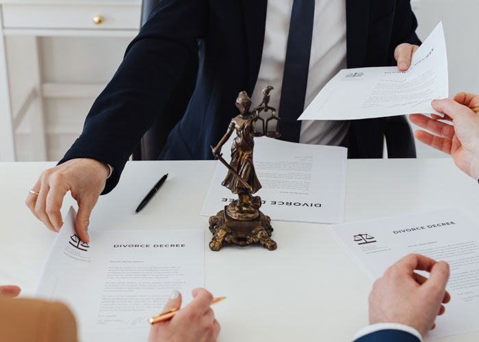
53 centimeters: is the printed document at pixel (386, 87) farther than that from the camera?
Answer: Yes
53 centimeters: is the gold pen at pixel (174, 312) farther than that from the camera?
Answer: Yes
80 centimeters: is the bronze lady justice statue farther than that from the camera?
Answer: Yes
70 centimeters: is the black ballpoint pen at pixel (151, 193) farther than that from the camera?
Answer: Yes
